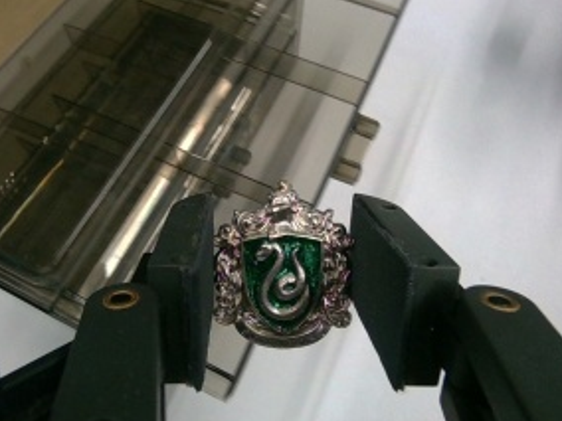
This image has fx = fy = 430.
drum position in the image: drum not visible
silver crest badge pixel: (x=281, y=269)
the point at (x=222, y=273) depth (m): 0.091
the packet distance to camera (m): no packet visible
